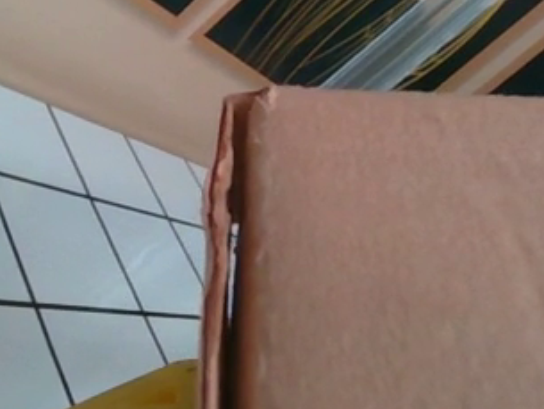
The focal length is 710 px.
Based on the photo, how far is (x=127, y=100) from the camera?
2.136ft

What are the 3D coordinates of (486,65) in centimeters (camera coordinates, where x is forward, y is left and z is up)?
(78.0, -23.2, 15.2)

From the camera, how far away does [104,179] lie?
55.5 centimetres

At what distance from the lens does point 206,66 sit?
0.68m

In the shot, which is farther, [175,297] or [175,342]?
[175,297]

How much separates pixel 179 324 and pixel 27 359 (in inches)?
6.25

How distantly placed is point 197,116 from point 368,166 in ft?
2.27

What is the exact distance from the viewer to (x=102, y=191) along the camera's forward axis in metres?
0.54

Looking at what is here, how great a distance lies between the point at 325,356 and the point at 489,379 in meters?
0.01

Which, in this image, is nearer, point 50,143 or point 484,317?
point 484,317

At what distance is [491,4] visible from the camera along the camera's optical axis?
782 millimetres

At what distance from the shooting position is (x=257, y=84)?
75.0cm

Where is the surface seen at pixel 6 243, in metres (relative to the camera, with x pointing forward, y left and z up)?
(0.402, 0.155, -0.023)

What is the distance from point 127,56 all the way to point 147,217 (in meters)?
0.15

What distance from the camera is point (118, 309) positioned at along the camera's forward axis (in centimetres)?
45.6

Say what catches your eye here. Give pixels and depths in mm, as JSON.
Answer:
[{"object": "panel", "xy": [498, 336], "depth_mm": 50}]

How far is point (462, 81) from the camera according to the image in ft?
2.59
